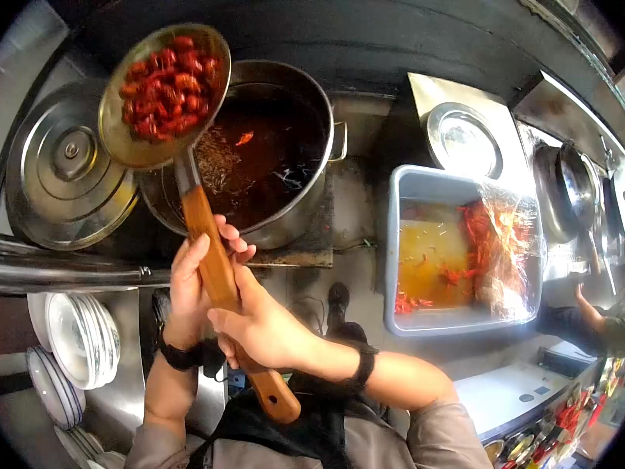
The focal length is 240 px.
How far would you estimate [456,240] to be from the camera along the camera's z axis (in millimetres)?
643

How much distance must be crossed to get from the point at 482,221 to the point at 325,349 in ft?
2.045

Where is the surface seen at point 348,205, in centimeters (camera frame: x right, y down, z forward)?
(20.8, -16.9, 138.9)

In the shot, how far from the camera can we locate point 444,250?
626 millimetres

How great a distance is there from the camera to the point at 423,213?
0.651m

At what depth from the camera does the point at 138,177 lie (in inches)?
19.90

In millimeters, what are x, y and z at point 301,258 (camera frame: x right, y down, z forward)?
(-43, 96, 957)

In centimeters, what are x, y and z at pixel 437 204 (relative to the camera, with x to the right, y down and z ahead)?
(38.7, -9.4, 66.8)

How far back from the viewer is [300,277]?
1.374 metres

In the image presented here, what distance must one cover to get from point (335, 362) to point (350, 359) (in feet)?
0.060

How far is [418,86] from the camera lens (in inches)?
27.26

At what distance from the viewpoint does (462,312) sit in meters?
0.528

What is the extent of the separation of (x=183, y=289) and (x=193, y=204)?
10.4cm

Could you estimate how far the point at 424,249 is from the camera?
0.619m

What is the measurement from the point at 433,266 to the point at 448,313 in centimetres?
13.8

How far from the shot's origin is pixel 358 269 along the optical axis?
4.729ft

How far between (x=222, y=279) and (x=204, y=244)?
4.4 cm
